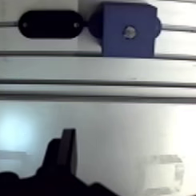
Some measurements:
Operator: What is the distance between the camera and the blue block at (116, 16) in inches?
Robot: About 16 in.
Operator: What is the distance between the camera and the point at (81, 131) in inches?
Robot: About 22 in.
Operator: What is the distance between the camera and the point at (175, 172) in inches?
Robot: About 23 in.
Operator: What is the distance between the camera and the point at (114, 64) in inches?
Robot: About 20 in.
